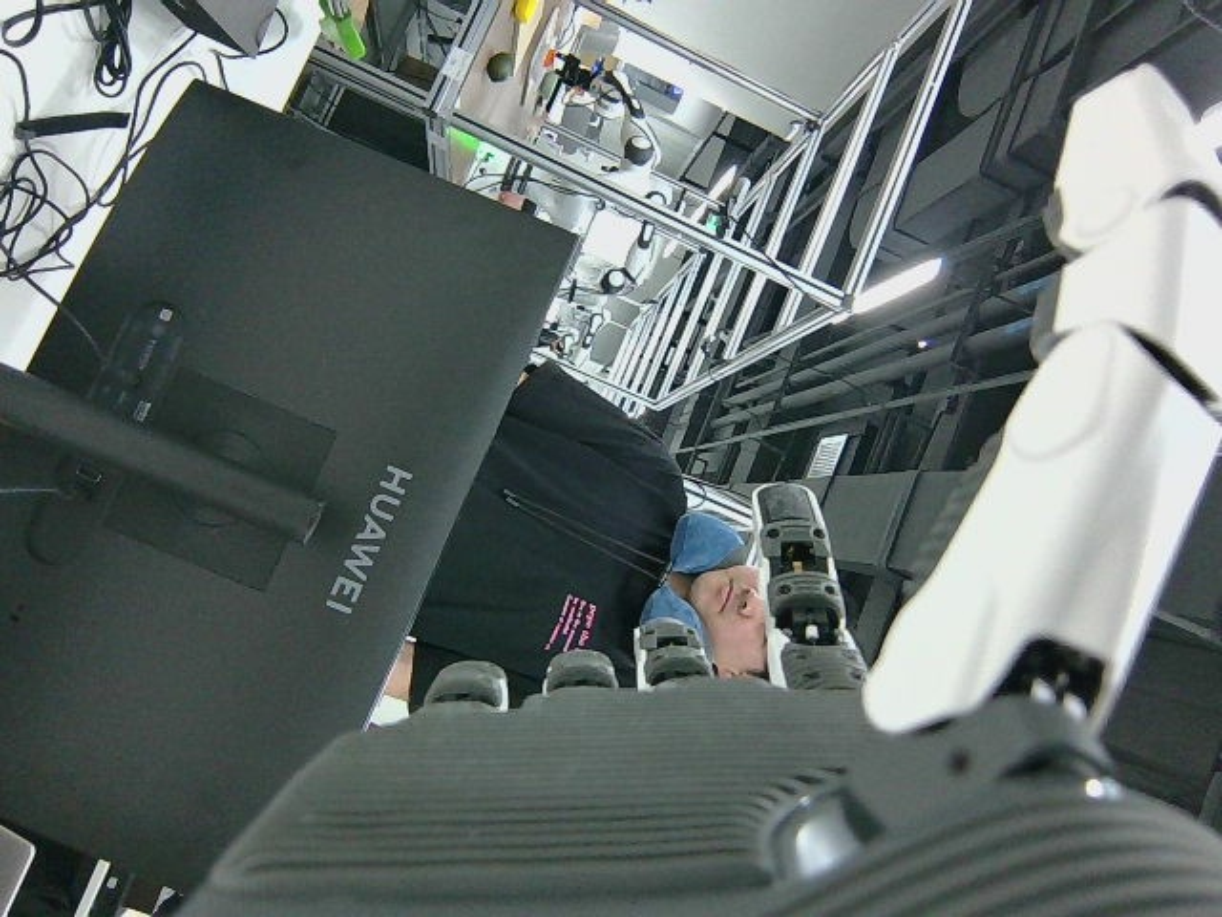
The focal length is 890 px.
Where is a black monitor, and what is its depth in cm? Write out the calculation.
Location: (346, 304)
Edges: (62, 841), (363, 149)
Apparent size = √((363 - 62)² + (841 - 149)²) = 755 px
Real size ≈ 52.2 cm
Distance = focal length · real size / apparent size = 890 · 52.2 / 755 = 61.5 cm
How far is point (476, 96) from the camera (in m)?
2.375
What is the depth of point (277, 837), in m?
0.086
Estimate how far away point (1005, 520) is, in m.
0.089
